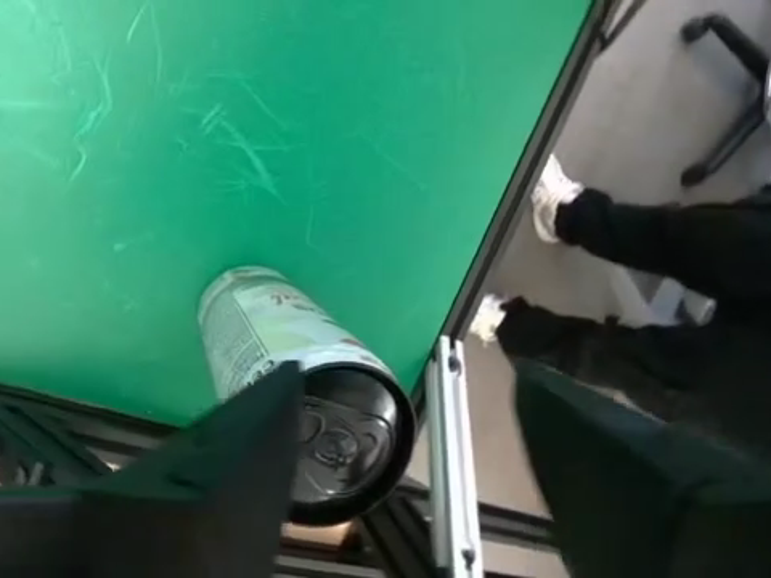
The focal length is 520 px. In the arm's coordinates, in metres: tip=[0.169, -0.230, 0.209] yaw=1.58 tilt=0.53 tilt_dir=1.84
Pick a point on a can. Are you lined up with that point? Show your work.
Can: pixel (265, 326)
Where the gripper would land: (200, 265)
Gap right in the picture ≈ -0.003 m
Gap up in the picture ≈ -0.007 m
Picture right, in the arm's axes = (cos(yaw), sin(yaw)) = (cos(1.58), sin(1.58)) = (-0.009, 1.000)
Picture up, in the arm's axes = (-sin(yaw), cos(yaw)) = (-1.000, -0.009)
Move = gap right * picture right + gap up * picture up = -0.003 * (-0.009, 1.000) + (-0.007) * (-1.000, -0.009) = (0.007, -0.003) m
Goal = tip + move = (0.169, -0.230) + (0.007, -0.003) = (0.176, -0.233) m
Distance to move = sqrt(0.007^2 + (-0.003)^2) = 0.008 m
Lined up (within 0.02 m)? 0.008 < 0.02, so yes
